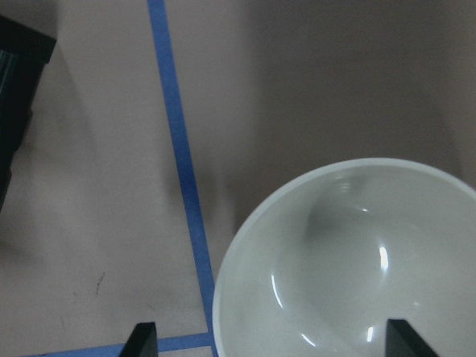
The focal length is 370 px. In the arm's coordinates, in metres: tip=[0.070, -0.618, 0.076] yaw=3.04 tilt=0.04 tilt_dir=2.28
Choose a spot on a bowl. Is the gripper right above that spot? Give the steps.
Bowl: at (363, 242)
Spot straight below the gripper: (256, 264)
Error right in the picture ~ 0.070 m
Error up in the picture ~ 0.013 m
Picture right, in the arm's axes = (cos(yaw), sin(yaw)) = (cos(3.04), sin(3.04)) = (-0.995, 0.101)
Picture up, in the arm's axes = (-sin(yaw), cos(yaw)) = (-0.101, -0.995)
Move = error right * picture right + error up * picture up = 0.070 * (-0.995, 0.101) + 0.013 * (-0.101, -0.995) = (-0.071, -0.006) m
Target = tip + move = (0.070, -0.618) + (-0.071, -0.006) = (-0.001, -0.624) m
Distance to move = sqrt((-0.071)**2 + (-0.006)**2) = 0.071 m
Lined up (within 0.02 m)? 0.071 >= 0.02, so no
